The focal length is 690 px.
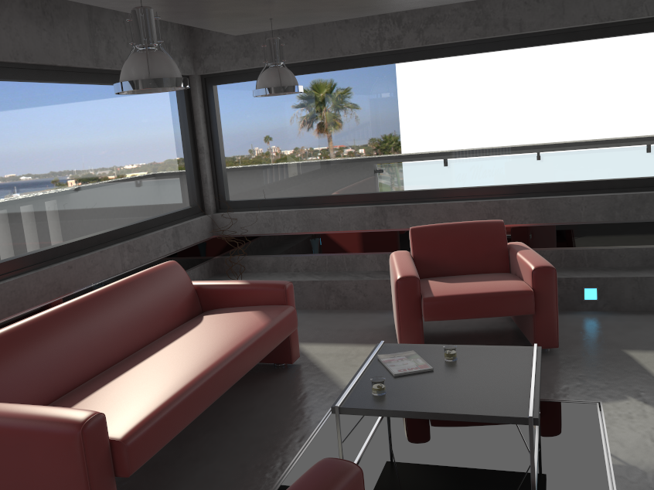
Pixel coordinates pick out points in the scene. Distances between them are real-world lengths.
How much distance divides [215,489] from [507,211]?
160 inches

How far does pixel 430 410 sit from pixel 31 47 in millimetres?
3809

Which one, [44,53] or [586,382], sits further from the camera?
[44,53]

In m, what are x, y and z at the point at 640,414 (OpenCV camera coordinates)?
(1.82, 0.98, 4.03)

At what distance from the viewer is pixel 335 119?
7.05 m

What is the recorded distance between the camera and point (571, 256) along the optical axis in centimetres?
642

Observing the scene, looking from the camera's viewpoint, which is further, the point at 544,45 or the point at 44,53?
the point at 544,45

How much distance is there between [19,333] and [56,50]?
2476 mm

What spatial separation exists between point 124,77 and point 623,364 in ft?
12.3

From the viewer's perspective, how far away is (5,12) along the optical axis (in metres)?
4.68

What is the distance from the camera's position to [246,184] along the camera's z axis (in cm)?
749

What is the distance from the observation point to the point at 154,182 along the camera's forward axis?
6693mm

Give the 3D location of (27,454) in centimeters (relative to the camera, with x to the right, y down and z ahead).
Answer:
(-132, 93, 299)

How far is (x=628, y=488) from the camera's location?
329cm

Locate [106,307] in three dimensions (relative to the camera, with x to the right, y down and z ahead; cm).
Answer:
(-142, 41, 437)

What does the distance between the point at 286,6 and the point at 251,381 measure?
2.69m

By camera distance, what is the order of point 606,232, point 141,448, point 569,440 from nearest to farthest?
point 141,448 < point 569,440 < point 606,232

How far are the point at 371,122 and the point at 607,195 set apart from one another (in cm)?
232

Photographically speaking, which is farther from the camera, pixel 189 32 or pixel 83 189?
pixel 189 32

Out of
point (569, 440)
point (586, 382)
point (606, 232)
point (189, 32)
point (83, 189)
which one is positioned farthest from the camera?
point (189, 32)

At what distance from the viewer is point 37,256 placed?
199 inches

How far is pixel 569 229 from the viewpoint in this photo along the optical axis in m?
6.38

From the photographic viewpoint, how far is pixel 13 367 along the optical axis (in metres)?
3.56
